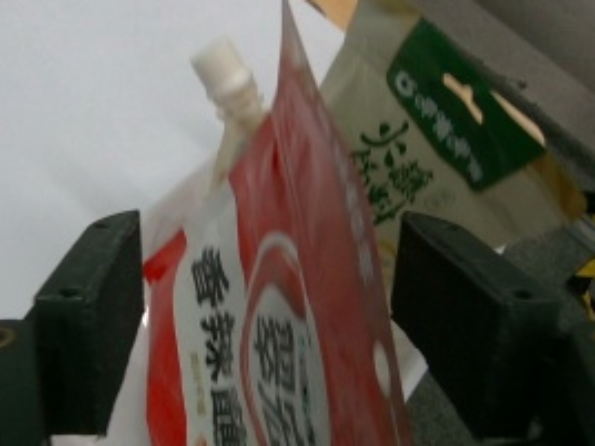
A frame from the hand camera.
Operator: real length of the green label? Round it.
Robot: About 7 centimetres, I think.
Operator: Give the depth of the green label relative to the camera. Round it.
Robot: Depth: 20 centimetres.
